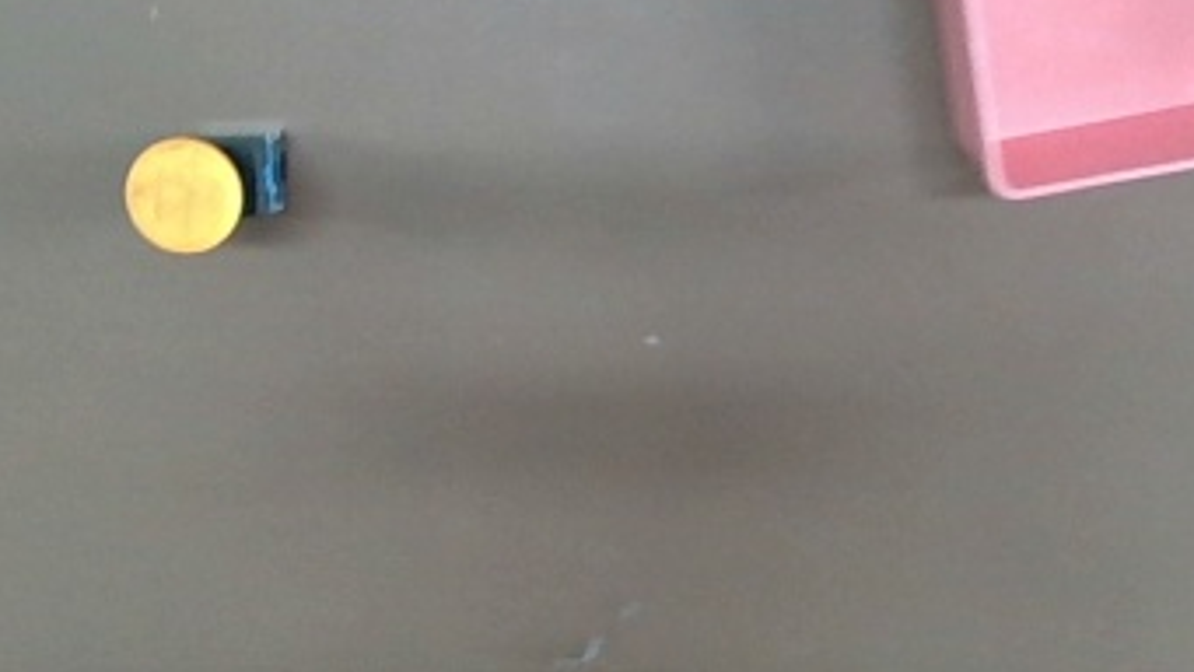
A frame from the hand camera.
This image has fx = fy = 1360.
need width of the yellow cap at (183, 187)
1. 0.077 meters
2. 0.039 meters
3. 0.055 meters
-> 2.
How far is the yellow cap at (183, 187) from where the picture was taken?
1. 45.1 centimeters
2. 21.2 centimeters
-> 1.
